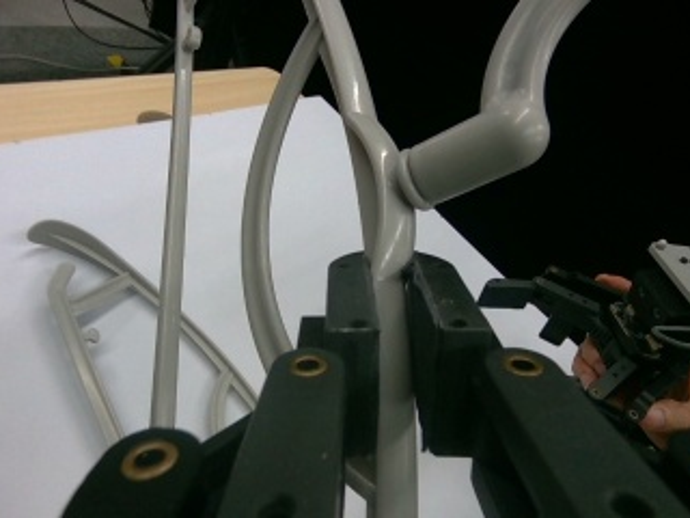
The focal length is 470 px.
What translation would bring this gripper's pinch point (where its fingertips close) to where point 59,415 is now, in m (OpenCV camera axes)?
(-0.184, 0.087, 0.171)

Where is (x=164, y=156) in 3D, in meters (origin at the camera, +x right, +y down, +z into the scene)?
(-0.176, -0.100, 0.459)

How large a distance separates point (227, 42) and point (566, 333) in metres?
1.38

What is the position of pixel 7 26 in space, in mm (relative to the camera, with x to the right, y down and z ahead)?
(-1008, -693, 1402)

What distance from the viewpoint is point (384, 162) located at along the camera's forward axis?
11.8 cm

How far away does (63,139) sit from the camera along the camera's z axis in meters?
0.41

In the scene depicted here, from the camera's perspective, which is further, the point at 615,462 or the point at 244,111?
the point at 244,111

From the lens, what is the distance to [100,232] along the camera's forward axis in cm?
37.4

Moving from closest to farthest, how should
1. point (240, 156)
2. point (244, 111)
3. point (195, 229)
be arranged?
point (195, 229) < point (240, 156) < point (244, 111)

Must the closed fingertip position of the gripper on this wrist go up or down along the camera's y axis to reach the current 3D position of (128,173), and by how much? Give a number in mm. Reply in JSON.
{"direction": "up", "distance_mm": 85}

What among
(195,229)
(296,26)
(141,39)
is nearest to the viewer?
(195,229)

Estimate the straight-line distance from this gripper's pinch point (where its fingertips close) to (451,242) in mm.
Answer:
506

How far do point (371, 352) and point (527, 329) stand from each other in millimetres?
536

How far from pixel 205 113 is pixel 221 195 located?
0.15 meters

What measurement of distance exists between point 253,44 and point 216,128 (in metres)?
1.05

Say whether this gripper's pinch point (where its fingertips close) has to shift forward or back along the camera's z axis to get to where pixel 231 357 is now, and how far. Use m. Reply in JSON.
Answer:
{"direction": "forward", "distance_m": 0.249}

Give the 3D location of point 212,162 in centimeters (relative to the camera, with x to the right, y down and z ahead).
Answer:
(-13.7, -10.0, 48.7)

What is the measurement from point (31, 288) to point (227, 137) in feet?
0.88

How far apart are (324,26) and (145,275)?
0.29m

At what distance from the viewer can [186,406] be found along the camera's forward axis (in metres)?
0.32

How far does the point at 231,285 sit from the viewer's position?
0.40 metres

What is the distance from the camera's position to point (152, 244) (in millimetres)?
390

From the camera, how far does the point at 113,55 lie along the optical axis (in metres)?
1.55

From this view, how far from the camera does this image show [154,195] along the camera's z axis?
424mm

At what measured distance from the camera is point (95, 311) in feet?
1.09

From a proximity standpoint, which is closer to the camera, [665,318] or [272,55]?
[665,318]

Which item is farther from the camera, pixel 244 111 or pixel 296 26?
pixel 296 26
